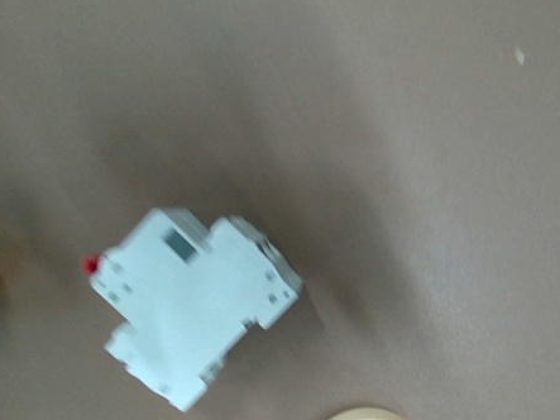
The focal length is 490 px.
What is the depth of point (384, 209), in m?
0.23
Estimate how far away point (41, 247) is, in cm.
23.4
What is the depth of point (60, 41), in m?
0.22
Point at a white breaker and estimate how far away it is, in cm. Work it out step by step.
Position in the image: (191, 286)
Edge pixels: (127, 235), (235, 343)
Span in the image = √((235 - 127)² + (343 - 235)²) = 153 px
Real span ≈ 6.2 cm
Distance from the camera = focal length × real span / span in the image = 490 × 6.2 / 153 = 19.9 cm
